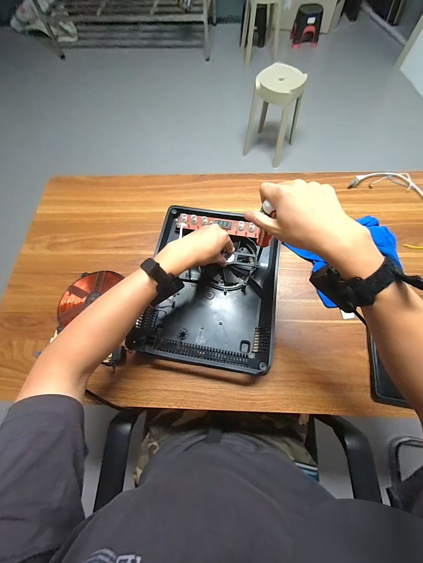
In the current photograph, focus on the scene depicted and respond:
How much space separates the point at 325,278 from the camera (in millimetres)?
309

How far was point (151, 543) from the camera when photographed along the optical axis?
20.4 cm

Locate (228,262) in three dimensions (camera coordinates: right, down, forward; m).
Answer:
(0.037, -0.042, 0.495)

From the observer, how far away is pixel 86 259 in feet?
1.812

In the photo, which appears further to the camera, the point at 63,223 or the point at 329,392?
the point at 63,223

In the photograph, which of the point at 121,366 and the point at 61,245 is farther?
the point at 61,245

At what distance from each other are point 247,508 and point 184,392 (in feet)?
0.682

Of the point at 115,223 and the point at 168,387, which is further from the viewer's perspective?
the point at 115,223

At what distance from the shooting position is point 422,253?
21.10 inches

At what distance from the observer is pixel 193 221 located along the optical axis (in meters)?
0.527

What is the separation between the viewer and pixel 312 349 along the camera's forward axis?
46.0cm

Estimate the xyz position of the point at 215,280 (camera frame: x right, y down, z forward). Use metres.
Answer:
(0.010, -0.002, 0.501)

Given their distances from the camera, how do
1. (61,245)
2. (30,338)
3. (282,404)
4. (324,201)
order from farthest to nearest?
1. (61,245)
2. (30,338)
3. (282,404)
4. (324,201)

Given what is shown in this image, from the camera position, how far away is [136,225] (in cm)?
59.9

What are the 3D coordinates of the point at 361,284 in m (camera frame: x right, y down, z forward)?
(0.166, 0.003, 0.250)

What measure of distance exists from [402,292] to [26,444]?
16.66 inches

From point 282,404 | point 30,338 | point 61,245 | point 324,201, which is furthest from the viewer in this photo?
point 61,245

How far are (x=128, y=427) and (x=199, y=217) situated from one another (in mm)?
497

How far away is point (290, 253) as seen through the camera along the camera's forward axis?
1.782ft

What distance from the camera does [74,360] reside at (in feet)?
0.940

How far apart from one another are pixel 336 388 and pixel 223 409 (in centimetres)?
21.8

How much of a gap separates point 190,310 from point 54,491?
32.2cm

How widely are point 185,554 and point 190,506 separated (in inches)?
1.83
